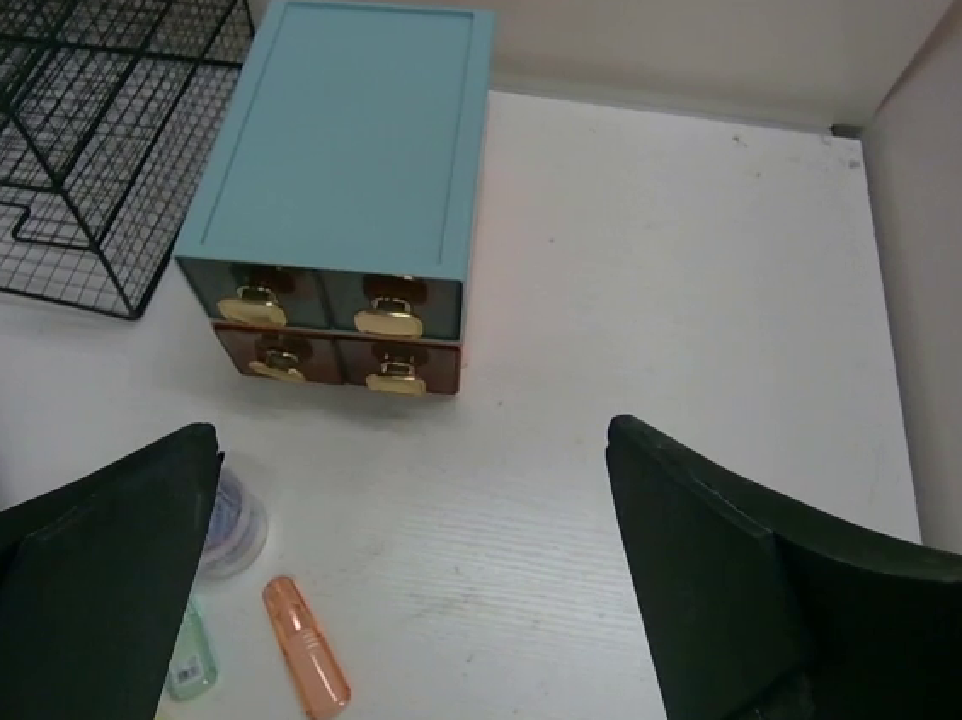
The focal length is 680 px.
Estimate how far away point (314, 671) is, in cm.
38.6
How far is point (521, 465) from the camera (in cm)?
46.1
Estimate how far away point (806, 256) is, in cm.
54.6
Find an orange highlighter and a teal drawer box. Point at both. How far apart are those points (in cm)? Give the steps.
Orange highlighter: pixel (320, 683), depth: about 38.3 cm
Teal drawer box: pixel (332, 215), depth: about 38.1 cm
Gap in the image plane: about 26.7 cm
Depth gap = 38.3 - 38.1 = 0.2 cm
Straight-line distance = sqrt(gap in the image plane^2 + depth gap^2) = sqrt(26.7^2 + 0.2^2) = 26.7 cm
